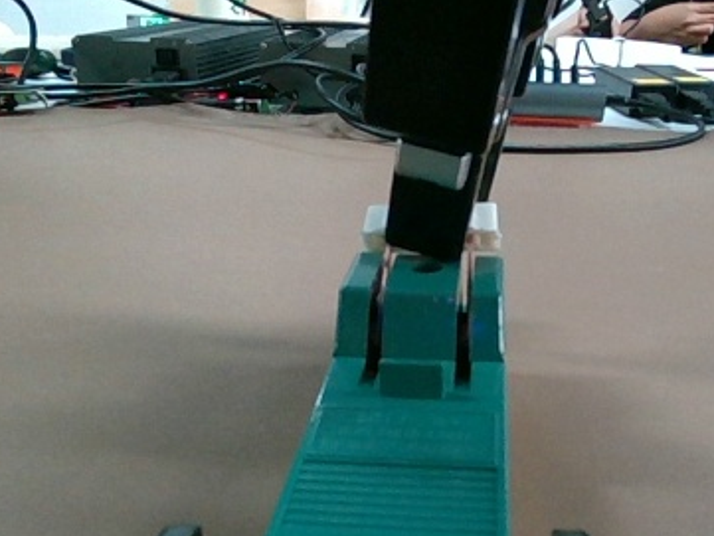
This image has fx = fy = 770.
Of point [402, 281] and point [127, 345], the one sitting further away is point [127, 345].
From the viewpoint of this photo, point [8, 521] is 18.7 cm away.
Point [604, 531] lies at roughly 17.1 cm from the camera.
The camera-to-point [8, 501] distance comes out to 19.3 cm.
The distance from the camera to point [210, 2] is 95.9 cm.
